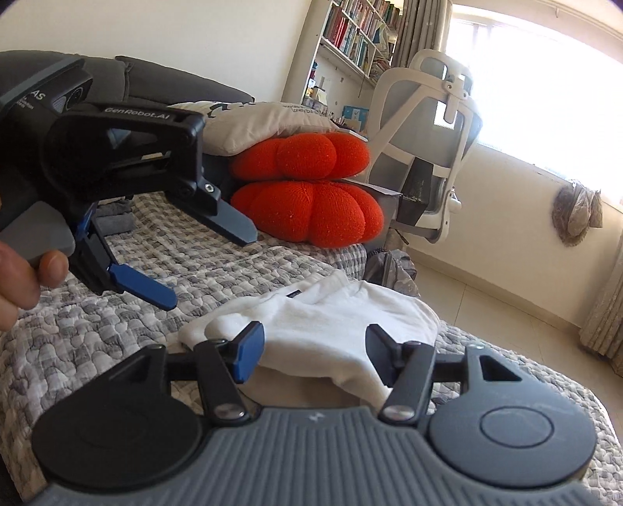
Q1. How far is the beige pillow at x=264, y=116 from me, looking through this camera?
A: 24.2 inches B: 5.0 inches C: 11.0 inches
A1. A: 24.2 inches

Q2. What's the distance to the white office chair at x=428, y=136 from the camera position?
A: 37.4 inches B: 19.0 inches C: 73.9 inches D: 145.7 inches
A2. A: 37.4 inches

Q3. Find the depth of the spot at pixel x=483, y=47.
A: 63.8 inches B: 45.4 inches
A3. A: 63.8 inches

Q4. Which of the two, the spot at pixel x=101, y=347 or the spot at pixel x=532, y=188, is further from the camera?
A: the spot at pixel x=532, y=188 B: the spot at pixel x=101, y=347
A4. A: the spot at pixel x=532, y=188

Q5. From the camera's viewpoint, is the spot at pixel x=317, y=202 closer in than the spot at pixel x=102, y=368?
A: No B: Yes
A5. A: No

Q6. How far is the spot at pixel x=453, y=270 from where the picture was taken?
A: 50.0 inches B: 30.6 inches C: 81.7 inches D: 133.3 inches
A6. C: 81.7 inches

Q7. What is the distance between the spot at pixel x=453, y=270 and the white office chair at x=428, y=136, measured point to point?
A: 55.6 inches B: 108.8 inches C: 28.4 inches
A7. A: 55.6 inches

